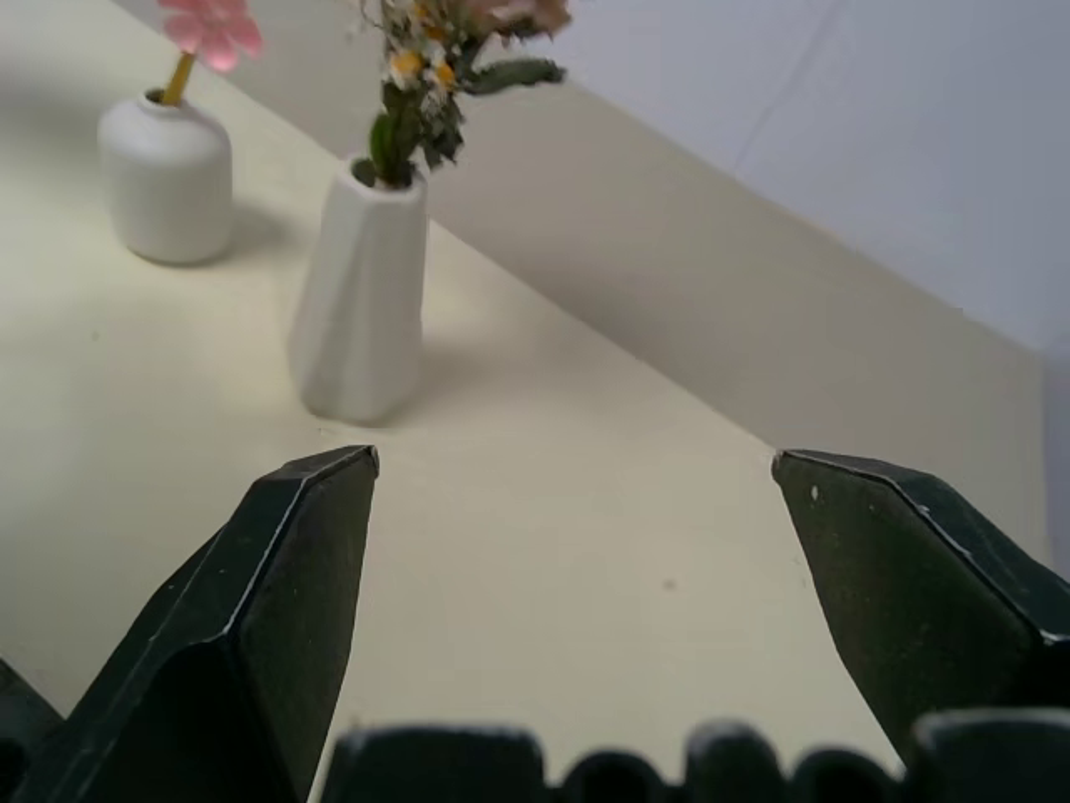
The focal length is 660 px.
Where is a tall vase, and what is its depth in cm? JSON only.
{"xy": [358, 330], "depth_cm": 35.1}
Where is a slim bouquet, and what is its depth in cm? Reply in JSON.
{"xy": [437, 37], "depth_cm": 26.6}
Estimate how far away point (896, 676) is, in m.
0.07
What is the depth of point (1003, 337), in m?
0.71
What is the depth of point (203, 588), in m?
0.06
